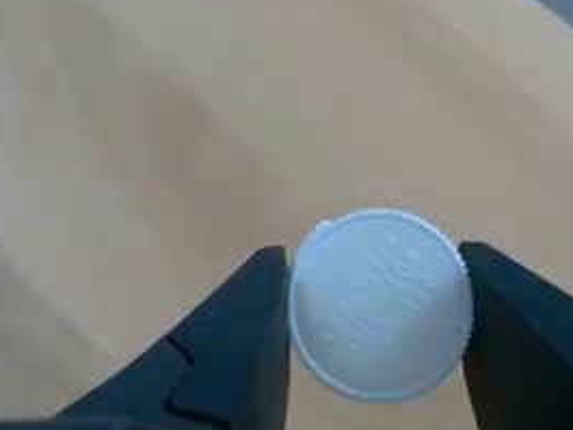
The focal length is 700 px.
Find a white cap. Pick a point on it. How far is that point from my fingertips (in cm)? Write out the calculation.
Where the fingertips would meet: at (381, 272), depth ≈ 10.9 cm
White cap: at (379, 307), depth ≈ 9.6 cm
Ahead = object depth - fingertip depth = 9.6 - 10.9 = -1.3 cm
Right of the fingertips ≈ -0.1 cm
Down from the fingertips ≈ 0.3 cm
Straight-line distance = sqrt(ahead^2 + right^2 + down^2) = sqrt((-1.3)^2 + (-0.1)^2 + 0.3^2) = 1.3 cm
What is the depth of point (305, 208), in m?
0.226
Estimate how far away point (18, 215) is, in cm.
22.0
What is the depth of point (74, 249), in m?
0.217
